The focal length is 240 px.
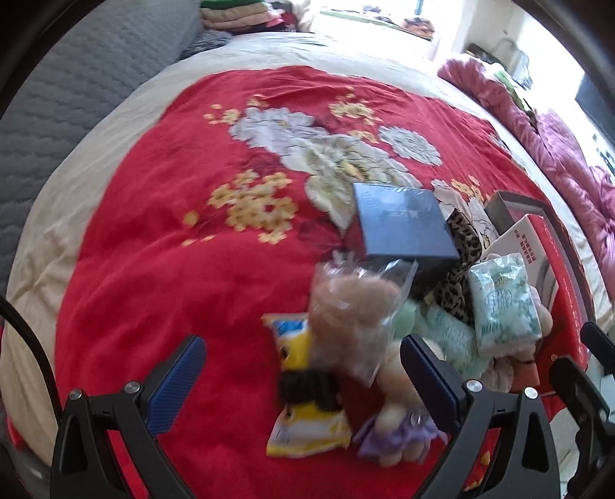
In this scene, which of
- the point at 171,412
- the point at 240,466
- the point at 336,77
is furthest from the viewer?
the point at 336,77

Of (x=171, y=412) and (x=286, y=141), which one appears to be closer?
(x=171, y=412)

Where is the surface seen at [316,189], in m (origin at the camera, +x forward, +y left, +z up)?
(0.244, -0.012, 0.085)

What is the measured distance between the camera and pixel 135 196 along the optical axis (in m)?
0.207

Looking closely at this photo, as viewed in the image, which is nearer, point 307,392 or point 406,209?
point 307,392

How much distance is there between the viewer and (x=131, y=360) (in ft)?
0.446

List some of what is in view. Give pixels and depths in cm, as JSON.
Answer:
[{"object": "yellow snack packet", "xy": [304, 422], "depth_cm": 12.6}]

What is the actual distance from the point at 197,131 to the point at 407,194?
29.8 centimetres

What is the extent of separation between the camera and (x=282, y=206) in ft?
0.761

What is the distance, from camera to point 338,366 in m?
0.126

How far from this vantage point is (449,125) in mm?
385

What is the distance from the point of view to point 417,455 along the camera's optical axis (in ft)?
0.400

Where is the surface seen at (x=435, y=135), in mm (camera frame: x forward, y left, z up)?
(348, -249, 254)

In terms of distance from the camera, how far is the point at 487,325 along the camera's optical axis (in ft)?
0.425

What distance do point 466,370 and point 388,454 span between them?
0.084 metres

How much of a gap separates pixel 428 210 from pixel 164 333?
22.6cm

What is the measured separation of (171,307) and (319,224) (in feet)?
0.508

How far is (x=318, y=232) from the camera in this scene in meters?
0.226
